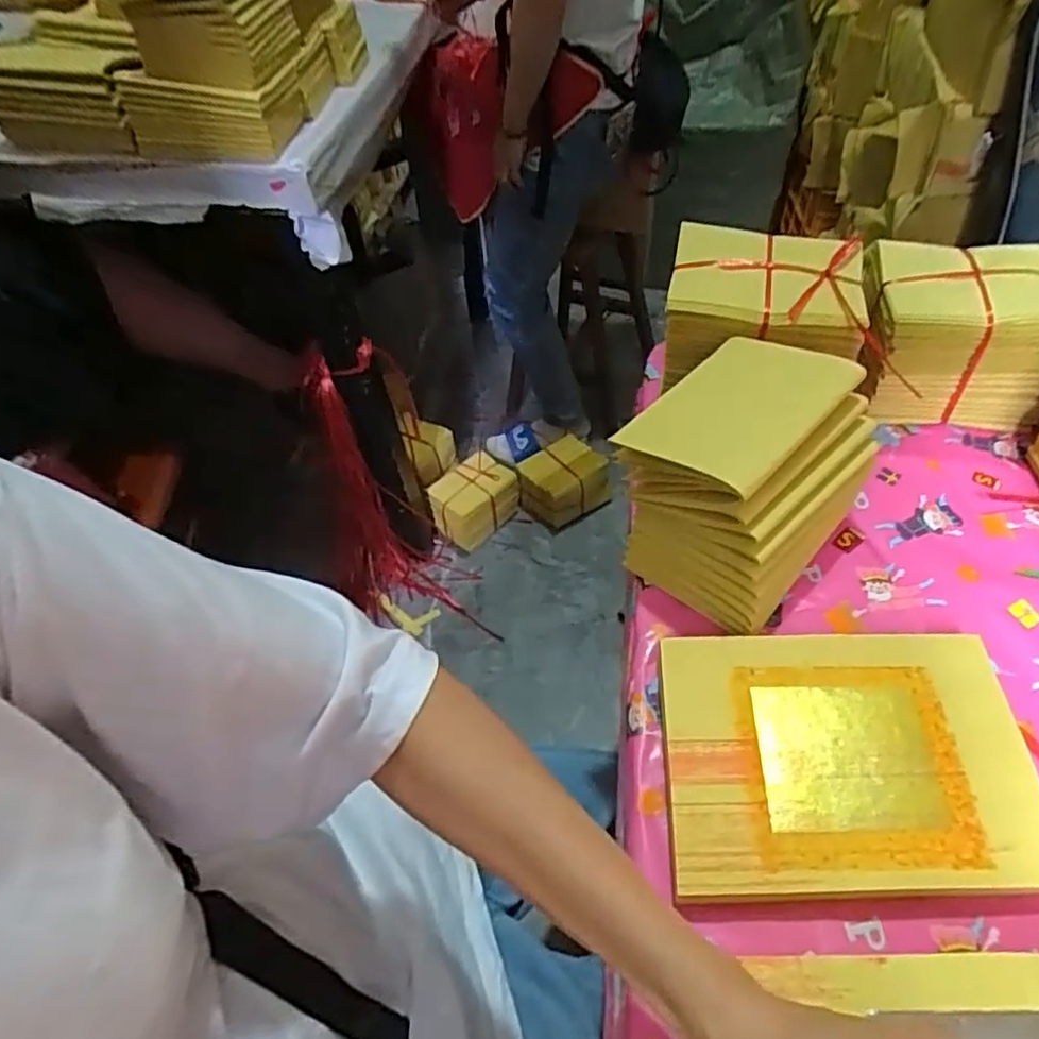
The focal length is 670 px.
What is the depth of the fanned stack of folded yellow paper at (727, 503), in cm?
52.2
